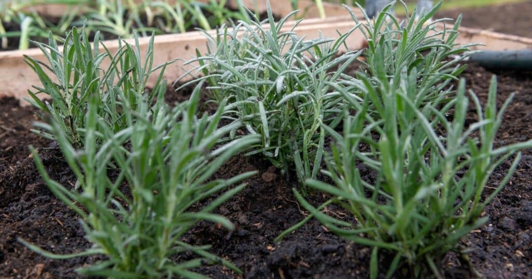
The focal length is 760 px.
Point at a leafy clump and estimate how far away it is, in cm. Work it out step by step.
Position in the image: (147, 186)
Edge pixels: (78, 271), (220, 110)
Apparent size = √((220 - 78)² + (271 - 110)²) = 215 px
Actual size ≈ 18.5 cm
Depth = focal length × actual size / apparent size = 760 × 18.5 / 215 = 65.4 cm
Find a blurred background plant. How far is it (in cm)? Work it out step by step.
Position in the image: (89, 81)
Edge pixels: (27, 99), (170, 61)
Apparent size = √((170 - 27)² + (99 - 61)²) = 148 px
Actual size ≈ 16.6 cm
Depth = focal length × actual size / apparent size = 760 × 16.6 / 148 = 85.2 cm
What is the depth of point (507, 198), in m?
0.833
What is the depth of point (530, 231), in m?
0.773
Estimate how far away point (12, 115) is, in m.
1.117
